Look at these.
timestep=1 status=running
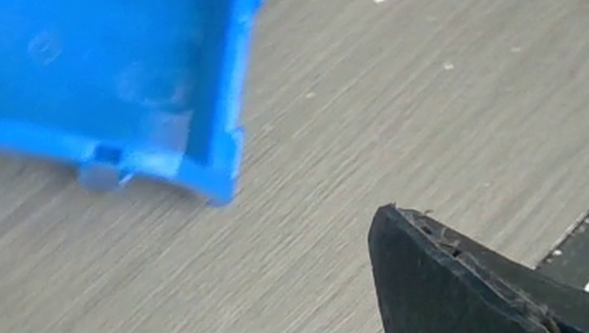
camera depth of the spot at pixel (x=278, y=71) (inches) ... 17
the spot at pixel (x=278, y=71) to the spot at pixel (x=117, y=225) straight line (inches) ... 5
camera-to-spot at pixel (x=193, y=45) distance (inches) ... 17
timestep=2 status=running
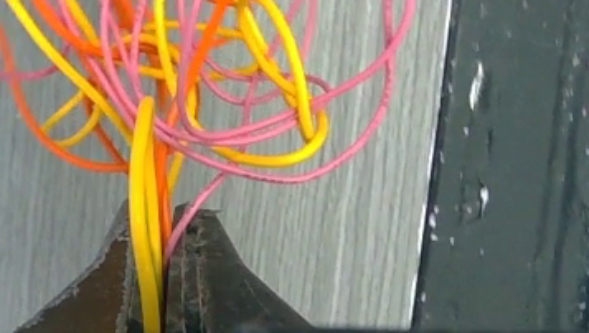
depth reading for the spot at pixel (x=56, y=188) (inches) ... 10
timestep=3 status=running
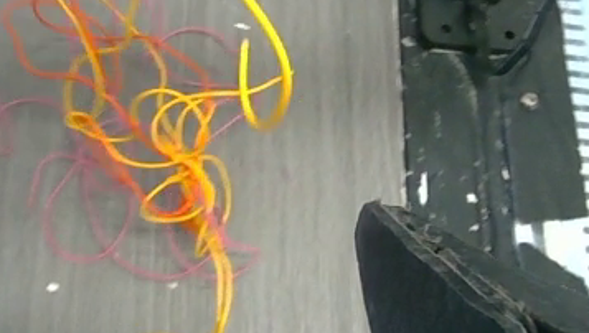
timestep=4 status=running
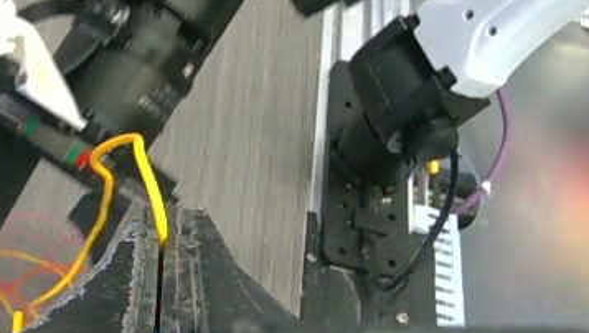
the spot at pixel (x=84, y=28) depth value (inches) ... 11
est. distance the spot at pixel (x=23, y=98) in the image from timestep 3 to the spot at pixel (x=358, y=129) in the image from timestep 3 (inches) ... 8
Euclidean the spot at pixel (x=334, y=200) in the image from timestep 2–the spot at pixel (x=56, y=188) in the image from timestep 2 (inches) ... 4
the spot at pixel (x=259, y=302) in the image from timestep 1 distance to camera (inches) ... 17
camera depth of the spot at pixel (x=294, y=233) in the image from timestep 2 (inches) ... 11
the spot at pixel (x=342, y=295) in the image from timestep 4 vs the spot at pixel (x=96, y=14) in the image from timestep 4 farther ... spot at pixel (x=342, y=295) in the image from timestep 4
